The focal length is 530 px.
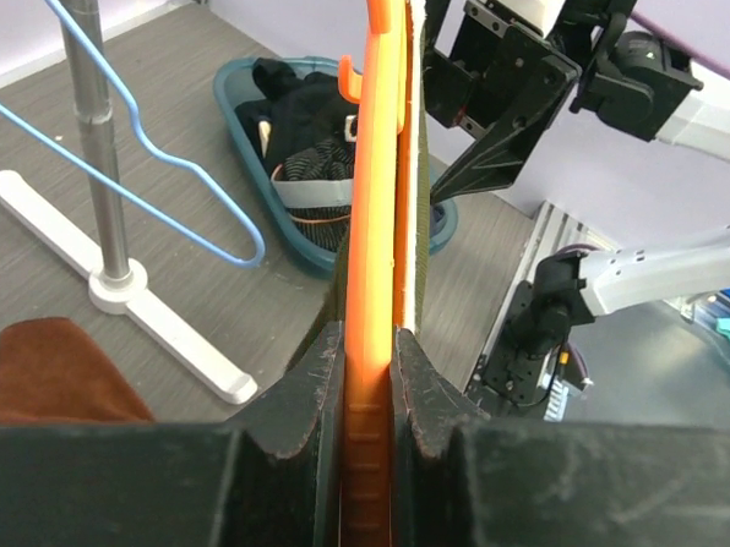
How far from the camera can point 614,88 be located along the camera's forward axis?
403mm

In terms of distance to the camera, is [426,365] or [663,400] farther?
[663,400]

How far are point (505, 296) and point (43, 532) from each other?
0.770m

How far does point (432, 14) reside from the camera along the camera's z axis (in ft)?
1.229

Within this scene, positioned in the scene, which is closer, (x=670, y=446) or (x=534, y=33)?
(x=670, y=446)

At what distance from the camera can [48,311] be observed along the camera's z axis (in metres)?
0.538

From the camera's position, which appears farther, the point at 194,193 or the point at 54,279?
the point at 194,193

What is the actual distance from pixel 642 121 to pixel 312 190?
33.5 centimetres

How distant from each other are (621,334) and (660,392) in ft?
0.319

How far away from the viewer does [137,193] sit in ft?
2.147

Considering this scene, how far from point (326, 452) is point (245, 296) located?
0.556 m

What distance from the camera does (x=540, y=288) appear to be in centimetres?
63.2

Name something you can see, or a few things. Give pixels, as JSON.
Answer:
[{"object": "orange hanger", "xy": [371, 222]}]

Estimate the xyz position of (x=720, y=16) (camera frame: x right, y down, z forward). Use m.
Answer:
(0.444, -0.321, 0.648)

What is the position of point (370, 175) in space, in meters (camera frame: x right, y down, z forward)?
(0.001, -0.023, 0.124)

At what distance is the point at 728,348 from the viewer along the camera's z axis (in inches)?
33.92

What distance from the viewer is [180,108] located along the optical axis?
0.762 m

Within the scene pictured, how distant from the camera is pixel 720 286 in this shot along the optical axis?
524 millimetres
